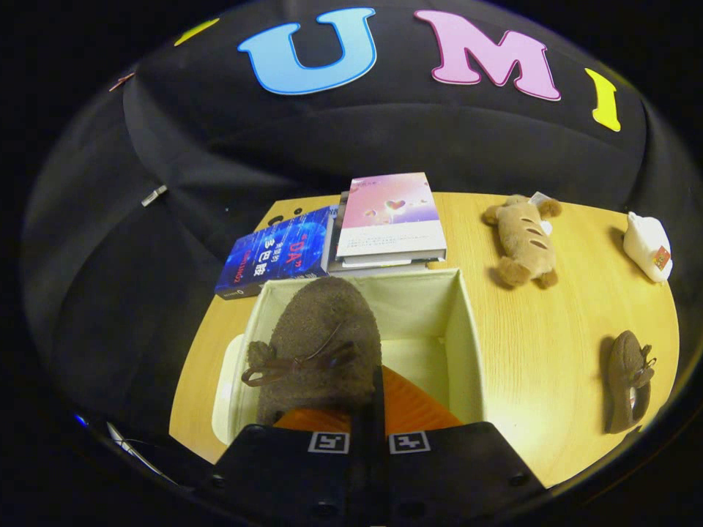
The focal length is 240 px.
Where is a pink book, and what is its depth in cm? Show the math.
Location: (392, 229)
Edge pixels: (342, 224), (438, 215)
Size in pixels = √((438 − 342)² + (224 − 215)²) = 96 px
Actual size ≈ 15.4 cm
Distance from the camera = focal length × actual size ÷ size in pixels = 240 × 15.4 ÷ 96 = 38.5 cm
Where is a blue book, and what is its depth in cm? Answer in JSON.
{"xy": [282, 253], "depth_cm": 40.8}
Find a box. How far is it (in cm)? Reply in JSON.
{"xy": [419, 301], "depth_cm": 24.8}
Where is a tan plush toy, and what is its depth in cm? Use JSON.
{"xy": [526, 264], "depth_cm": 32.2}
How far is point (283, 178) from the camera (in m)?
0.64
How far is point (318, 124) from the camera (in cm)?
47.9
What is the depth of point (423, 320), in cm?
27.7
